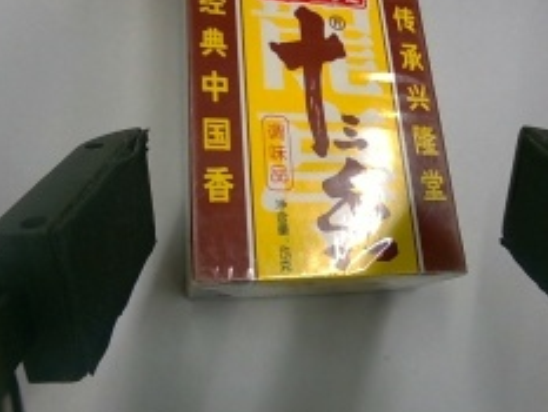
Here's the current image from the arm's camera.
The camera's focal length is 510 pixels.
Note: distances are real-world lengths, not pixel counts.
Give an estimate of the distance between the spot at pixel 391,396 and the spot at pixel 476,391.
23 mm.
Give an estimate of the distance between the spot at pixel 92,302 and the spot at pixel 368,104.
73 mm.
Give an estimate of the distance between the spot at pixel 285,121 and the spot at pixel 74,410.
74 mm.
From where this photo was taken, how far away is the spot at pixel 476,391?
127 mm.
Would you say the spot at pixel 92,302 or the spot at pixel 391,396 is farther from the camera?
The spot at pixel 391,396.
